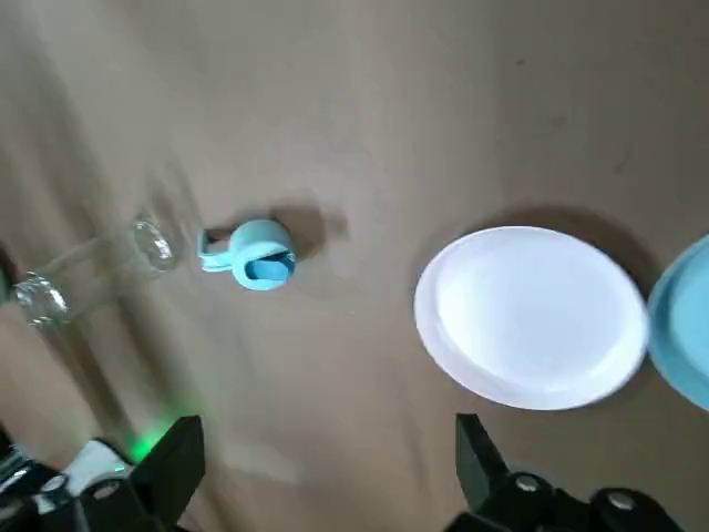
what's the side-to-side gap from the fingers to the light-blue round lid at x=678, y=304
247mm right.
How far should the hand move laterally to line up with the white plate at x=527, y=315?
158mm right.
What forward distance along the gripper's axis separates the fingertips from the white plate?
219mm.
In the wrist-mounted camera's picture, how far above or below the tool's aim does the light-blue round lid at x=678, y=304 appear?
9mm up.
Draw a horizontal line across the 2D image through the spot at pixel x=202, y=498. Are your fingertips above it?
Yes.
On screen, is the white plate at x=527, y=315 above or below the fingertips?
Above.
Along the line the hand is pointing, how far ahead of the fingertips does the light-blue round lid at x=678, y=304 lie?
162mm.
